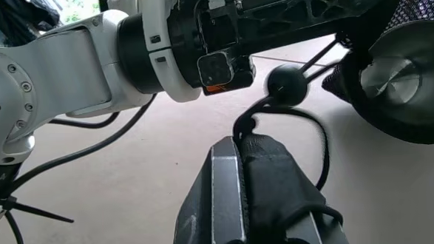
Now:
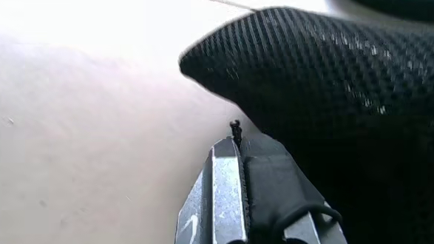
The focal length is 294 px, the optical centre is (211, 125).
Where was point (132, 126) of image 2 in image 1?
hidden
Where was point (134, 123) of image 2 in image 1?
hidden
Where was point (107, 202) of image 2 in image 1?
hidden
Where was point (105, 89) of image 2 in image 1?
hidden
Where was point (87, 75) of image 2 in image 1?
[217, 125]
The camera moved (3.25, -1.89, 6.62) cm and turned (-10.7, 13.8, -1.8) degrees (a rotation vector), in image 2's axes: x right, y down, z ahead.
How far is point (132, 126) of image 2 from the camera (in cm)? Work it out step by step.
Match in image 1: hidden, so can't triangulate
Depth by eye ~ 19.1 cm
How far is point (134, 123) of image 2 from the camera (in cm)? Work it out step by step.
Match in image 1: hidden, so can't triangulate
Depth by eye ~ 19.2 cm
